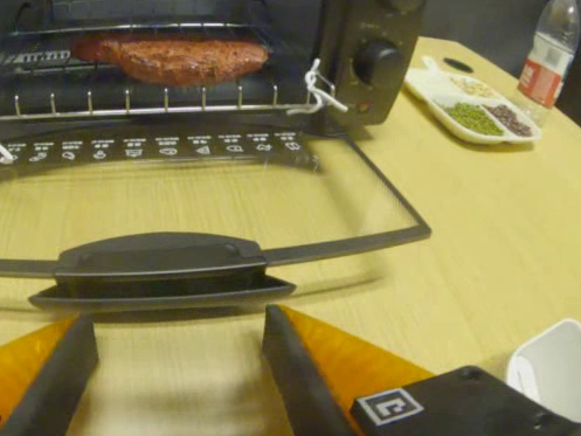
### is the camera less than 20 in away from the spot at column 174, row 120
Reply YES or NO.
YES

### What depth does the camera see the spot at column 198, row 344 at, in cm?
Roughly 17.1 cm

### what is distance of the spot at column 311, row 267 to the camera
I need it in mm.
Roughly 224 mm

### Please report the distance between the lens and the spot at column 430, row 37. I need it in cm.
Roughly 68.2 cm

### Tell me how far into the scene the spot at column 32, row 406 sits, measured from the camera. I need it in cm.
Roughly 7.2 cm

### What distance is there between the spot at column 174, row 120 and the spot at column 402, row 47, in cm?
Roughly 19.0 cm

